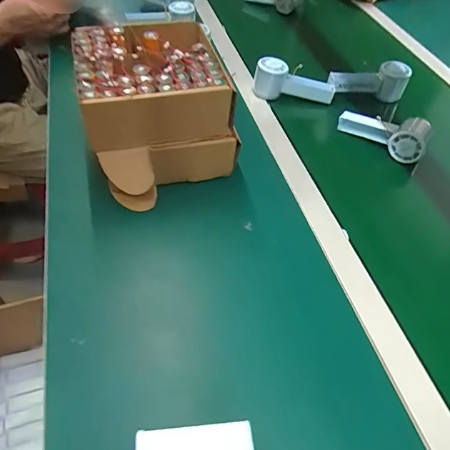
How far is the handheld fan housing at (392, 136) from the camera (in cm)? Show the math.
Edge pixels: (337, 129), (429, 138)
True size ~ 16.1 cm
Size in pixels = sqrt((429 - 337)**2 + (138 - 129)**2) = 92 px
Focal length ~ 400 px
Distance from the camera = focal length * true size / size in pixels = 400 * 16.1 / 92 = 70.0 cm
